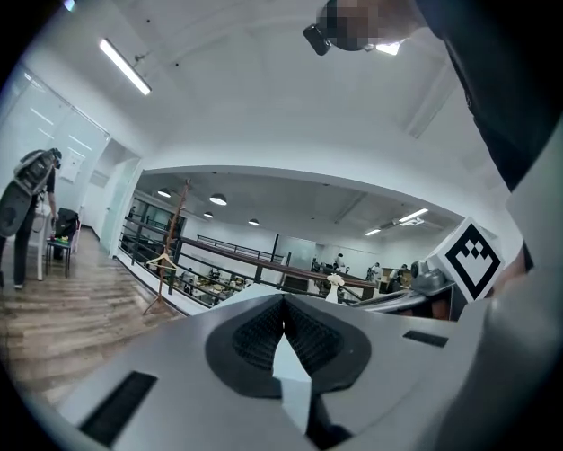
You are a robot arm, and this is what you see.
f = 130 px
Length of the straight line joining the white ceiling near (x=264, y=104) and the point at (x=200, y=115)?
1.51 m

Length of the straight line joining the point at (x=195, y=127) and the point at (x=285, y=145)?
2.16 m

Length of the straight line joining the point at (x=350, y=179) and the point at (x=227, y=167)?
1.69 m

